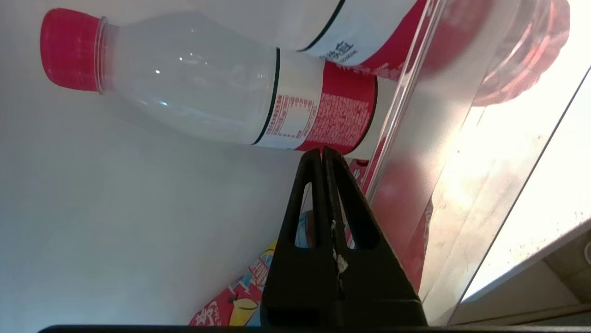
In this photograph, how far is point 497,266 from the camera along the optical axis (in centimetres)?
48.6

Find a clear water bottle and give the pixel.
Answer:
(207, 88)

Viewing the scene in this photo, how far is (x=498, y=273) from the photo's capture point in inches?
18.87
